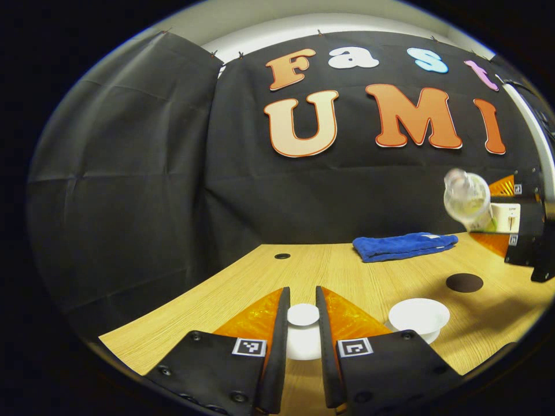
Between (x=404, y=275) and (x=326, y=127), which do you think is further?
(x=326, y=127)

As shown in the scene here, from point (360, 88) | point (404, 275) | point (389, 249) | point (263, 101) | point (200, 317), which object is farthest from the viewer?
point (263, 101)

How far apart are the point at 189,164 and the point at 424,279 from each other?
3.055 ft

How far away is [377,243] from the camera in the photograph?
589 millimetres

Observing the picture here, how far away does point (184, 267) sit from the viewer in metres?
0.623

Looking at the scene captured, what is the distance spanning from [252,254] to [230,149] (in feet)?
1.832

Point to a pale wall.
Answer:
[300, 26]

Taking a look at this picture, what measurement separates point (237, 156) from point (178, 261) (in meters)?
0.593

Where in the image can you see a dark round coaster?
(464, 282)

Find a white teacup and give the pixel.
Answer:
(419, 316)

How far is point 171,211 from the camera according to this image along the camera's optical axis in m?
0.623

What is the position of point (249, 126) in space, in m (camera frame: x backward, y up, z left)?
(-0.852, 0.457, 0.153)

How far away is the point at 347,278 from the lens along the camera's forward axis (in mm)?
454

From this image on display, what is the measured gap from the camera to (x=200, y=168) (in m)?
0.797

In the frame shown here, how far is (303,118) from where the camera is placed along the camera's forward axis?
0.749m

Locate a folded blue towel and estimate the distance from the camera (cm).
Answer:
(404, 245), 53.6 cm

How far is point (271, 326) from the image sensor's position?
88 millimetres

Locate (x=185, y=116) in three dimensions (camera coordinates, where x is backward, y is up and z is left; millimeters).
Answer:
(-674, 462, 434)

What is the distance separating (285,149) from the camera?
79.9cm

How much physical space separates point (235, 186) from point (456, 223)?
1064 millimetres
